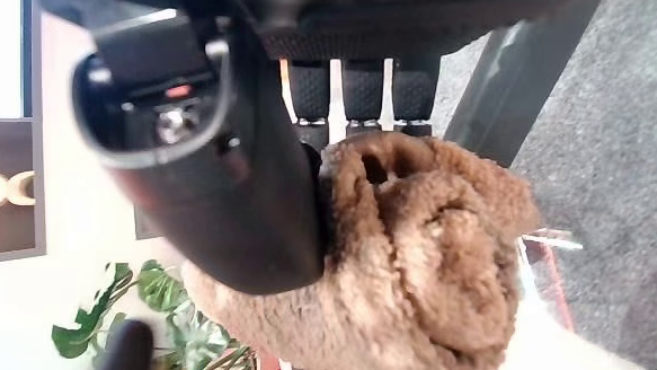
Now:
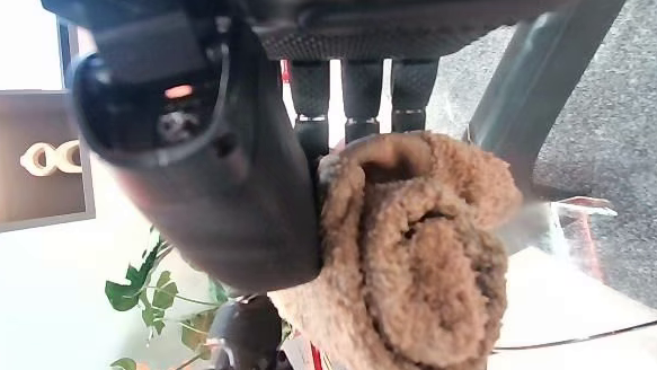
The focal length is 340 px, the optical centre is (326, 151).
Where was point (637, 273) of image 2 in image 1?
[594, 317]
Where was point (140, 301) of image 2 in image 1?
[90, 347]
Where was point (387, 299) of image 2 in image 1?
moved
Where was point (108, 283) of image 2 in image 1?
[55, 328]
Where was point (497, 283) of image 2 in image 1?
moved
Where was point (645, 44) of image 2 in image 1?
[589, 98]
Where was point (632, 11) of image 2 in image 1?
[577, 68]
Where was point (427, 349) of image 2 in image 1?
moved
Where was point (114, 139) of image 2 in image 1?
on the gripper
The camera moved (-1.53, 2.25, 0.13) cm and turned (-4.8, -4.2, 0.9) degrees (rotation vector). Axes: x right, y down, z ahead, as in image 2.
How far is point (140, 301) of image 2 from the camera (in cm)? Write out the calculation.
Same point in image 1: (90, 347)
Lens distortion: small
Corrected for the turn = (90, 347) rotated by (4.8, 4.2, -0.9) degrees = (137, 306)
Parallax in y = 306 − 301 = 5 px, too small to triangulate
Estimated depth ≈ 132.8 cm
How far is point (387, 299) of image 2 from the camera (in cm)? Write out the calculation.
Same point in image 1: it moved, so can't triangulate
Estimated depth ≈ 7.9 cm
